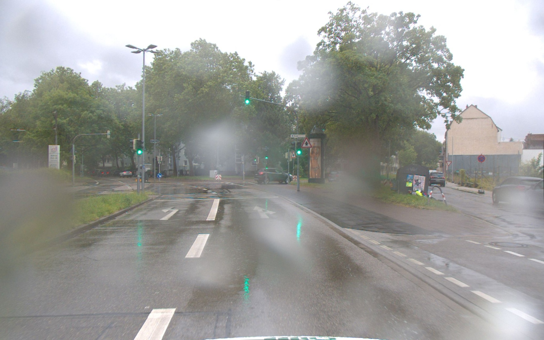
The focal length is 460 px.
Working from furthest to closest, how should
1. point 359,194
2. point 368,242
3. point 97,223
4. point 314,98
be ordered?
1. point 314,98
2. point 359,194
3. point 97,223
4. point 368,242

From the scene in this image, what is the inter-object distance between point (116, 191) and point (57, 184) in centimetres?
3304

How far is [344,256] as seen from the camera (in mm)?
8104

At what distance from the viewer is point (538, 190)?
18.9 meters

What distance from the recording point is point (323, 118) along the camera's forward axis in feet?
130

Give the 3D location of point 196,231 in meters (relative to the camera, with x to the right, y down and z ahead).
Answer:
(-1.94, 1.49, 11.10)

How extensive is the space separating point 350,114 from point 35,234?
22.6 m

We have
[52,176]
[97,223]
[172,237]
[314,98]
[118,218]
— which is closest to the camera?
[172,237]

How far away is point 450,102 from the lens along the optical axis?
94.4 ft

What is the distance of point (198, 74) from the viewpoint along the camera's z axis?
67.4 metres

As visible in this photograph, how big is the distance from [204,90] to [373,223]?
55086 millimetres

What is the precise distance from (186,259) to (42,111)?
67656 mm

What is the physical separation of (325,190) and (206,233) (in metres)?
19.3

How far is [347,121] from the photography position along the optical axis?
3299 cm

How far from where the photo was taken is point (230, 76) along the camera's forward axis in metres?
67.9

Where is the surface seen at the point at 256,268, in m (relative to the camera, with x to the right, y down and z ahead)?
(-0.31, 1.51, 7.17)

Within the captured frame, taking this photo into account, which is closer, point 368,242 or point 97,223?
point 368,242

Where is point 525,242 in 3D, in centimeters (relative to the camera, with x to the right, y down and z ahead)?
(525, 151, 965)

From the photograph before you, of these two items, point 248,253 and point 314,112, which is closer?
point 248,253

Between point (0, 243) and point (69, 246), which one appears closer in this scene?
point (0, 243)

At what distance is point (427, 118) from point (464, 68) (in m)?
6.25

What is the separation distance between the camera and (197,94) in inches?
2610

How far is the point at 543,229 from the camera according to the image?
1196 cm
